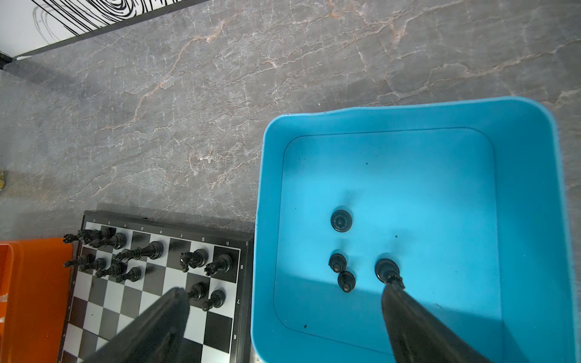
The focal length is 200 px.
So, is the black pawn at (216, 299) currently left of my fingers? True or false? True.
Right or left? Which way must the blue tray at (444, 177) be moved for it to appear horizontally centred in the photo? left
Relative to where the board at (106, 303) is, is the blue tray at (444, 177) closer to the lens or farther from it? closer
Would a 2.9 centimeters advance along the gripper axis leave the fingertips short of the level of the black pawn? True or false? True.
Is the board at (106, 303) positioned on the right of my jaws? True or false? False.
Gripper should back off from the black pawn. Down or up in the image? up
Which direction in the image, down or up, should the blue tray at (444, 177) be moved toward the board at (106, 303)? down
